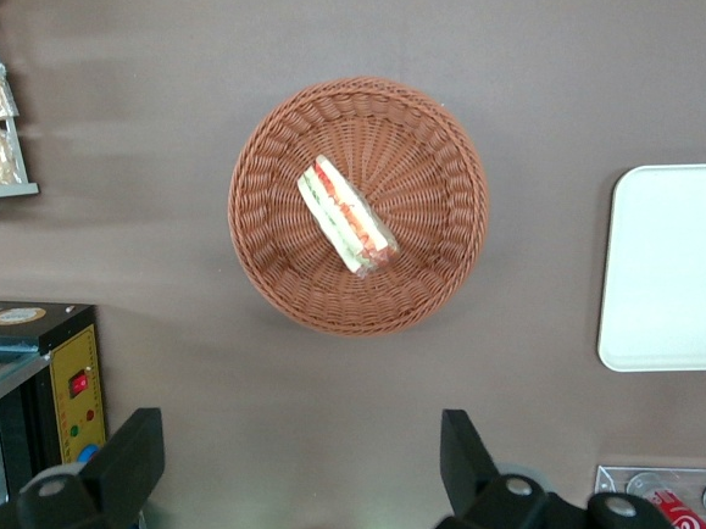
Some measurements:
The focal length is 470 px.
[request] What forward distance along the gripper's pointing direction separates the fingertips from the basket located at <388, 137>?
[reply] 0.417 m.
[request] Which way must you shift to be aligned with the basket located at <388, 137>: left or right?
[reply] Right.
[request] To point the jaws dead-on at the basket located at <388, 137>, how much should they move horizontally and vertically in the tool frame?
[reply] Right 0.070 m and up 0.135 m.
